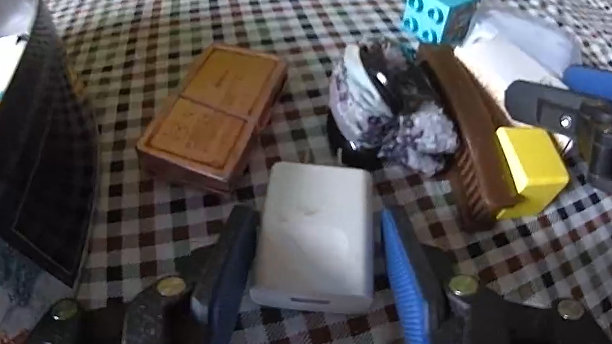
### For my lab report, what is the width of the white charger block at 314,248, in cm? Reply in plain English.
The real-world width of the white charger block at 314,248 is close to 3.5 cm.

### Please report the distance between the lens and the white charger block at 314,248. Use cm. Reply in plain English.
From the lens, the white charger block at 314,248 is about 10.8 cm away.

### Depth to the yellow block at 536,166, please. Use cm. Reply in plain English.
The yellow block at 536,166 is at a depth of 12.2 cm.

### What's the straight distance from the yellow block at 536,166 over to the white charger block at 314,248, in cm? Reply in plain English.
Measured in 3D, the distance from the yellow block at 536,166 to the white charger block at 314,248 is 8.8 cm.

